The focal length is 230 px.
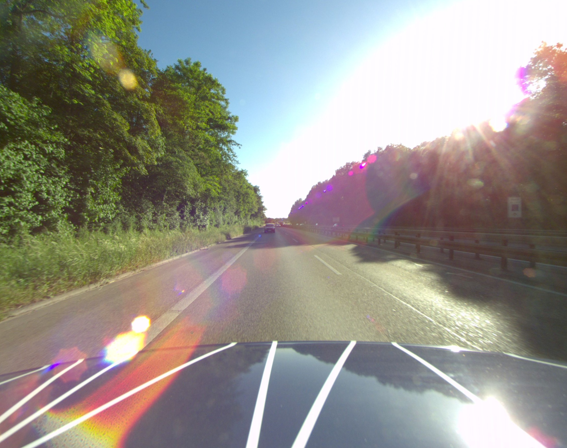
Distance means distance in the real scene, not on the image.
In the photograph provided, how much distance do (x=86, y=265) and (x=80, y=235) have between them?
5.60m

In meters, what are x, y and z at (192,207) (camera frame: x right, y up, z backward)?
(-9.54, 1.71, -23.75)

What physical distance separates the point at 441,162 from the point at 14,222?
1725 inches

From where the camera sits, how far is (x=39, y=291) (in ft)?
15.9

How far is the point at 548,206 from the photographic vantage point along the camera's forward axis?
20966 millimetres

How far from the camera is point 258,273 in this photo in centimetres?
771

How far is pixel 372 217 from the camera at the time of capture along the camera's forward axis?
55.0 metres

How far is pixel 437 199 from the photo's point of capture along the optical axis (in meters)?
33.4

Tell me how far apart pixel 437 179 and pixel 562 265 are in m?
35.0

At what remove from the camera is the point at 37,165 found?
819 centimetres

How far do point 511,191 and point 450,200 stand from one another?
757 centimetres

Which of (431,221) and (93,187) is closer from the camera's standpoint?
(93,187)

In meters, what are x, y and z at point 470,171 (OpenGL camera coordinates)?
(20.06, 5.60, -25.86)

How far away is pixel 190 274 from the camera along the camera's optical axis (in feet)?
26.0

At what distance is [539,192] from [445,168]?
37.7ft

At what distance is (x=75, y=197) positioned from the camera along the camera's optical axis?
9.71 metres

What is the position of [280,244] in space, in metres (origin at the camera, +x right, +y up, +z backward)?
(-0.26, -1.57, -17.18)

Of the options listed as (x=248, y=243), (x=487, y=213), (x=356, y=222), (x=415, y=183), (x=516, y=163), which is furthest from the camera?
(x=356, y=222)

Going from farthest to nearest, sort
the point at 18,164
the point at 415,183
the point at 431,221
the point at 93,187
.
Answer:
the point at 415,183 > the point at 431,221 > the point at 93,187 > the point at 18,164

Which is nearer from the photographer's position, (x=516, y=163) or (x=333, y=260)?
(x=333, y=260)

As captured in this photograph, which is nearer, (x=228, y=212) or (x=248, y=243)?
(x=248, y=243)

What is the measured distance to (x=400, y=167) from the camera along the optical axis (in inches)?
1689

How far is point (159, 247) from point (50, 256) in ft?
15.0
